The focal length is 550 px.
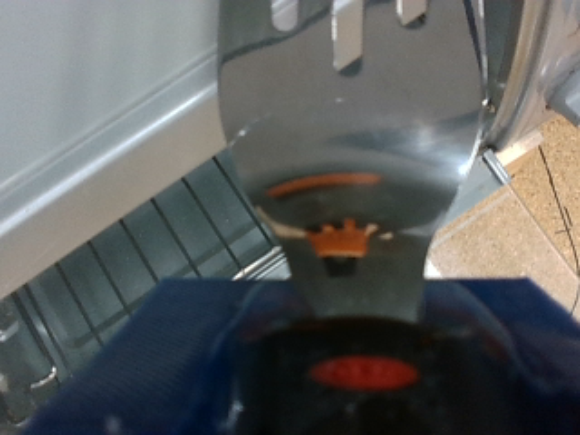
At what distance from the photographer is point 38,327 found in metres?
0.264

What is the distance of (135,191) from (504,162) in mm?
240

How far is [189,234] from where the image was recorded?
268mm

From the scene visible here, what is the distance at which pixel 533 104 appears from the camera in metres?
0.280

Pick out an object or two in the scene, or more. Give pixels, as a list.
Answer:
- metal spatula (354, 136)

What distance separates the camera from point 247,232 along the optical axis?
0.268m

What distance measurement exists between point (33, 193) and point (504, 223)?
0.315m

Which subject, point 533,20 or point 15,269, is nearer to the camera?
point 15,269

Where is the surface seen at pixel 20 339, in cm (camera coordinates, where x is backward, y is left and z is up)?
(-26.4, 13.2, -5.8)

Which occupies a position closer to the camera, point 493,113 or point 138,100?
point 138,100

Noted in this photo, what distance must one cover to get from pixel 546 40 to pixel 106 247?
217mm

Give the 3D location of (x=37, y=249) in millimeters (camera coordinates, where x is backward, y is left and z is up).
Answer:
(-161, 76, -9)

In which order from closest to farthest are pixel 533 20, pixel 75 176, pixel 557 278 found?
pixel 75 176 → pixel 533 20 → pixel 557 278

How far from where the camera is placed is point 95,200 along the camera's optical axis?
0.160m

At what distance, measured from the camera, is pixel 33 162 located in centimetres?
15.6

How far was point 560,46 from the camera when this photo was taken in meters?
0.243

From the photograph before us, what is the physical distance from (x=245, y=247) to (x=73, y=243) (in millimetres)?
110

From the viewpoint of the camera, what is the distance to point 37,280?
26.8cm
